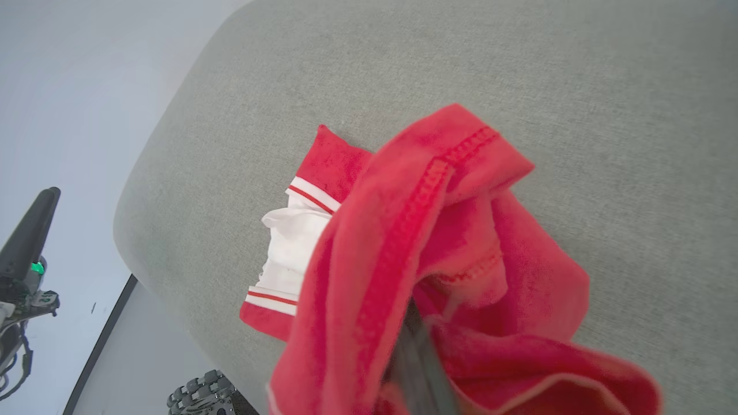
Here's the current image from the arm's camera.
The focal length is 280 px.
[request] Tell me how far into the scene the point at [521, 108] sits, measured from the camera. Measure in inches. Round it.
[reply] 9 in.
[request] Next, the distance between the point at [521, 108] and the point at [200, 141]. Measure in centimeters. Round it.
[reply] 40 cm.
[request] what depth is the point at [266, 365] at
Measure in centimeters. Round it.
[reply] 27 cm.
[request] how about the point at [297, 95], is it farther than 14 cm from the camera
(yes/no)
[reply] Yes.
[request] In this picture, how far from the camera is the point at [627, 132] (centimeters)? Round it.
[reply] 20 cm.
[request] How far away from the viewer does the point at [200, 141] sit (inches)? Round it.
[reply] 16 in.
